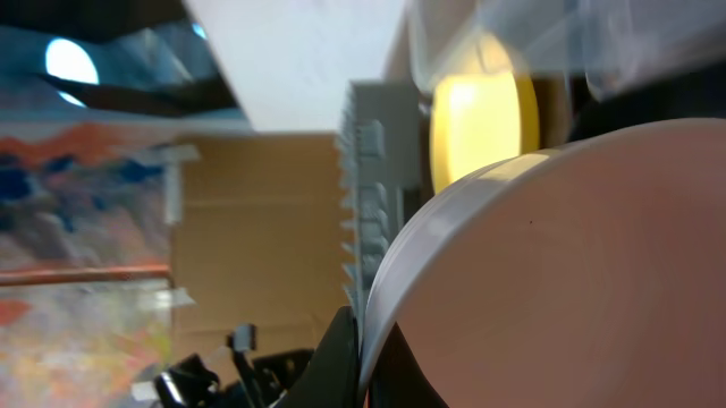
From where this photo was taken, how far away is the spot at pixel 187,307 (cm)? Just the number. 108
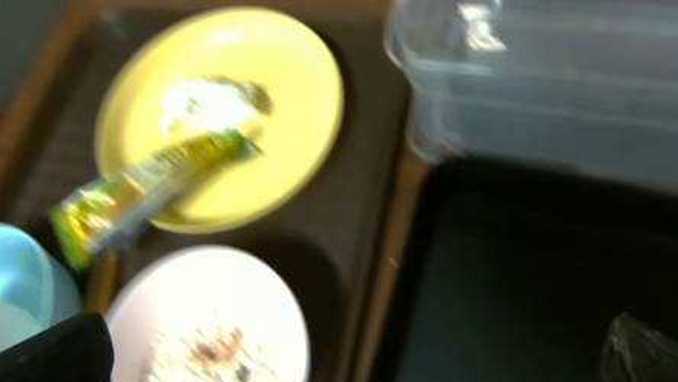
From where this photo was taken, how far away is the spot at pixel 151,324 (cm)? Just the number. 30
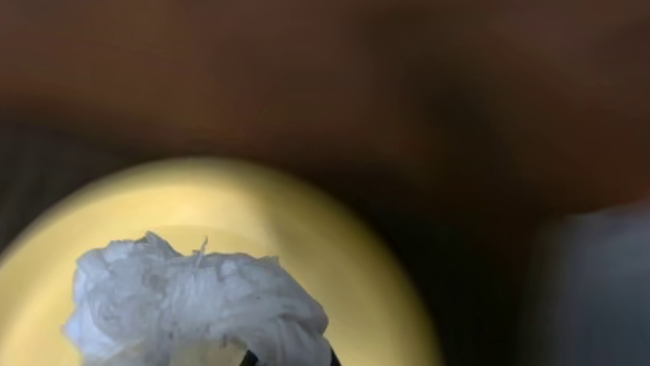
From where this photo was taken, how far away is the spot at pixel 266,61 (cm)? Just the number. 28
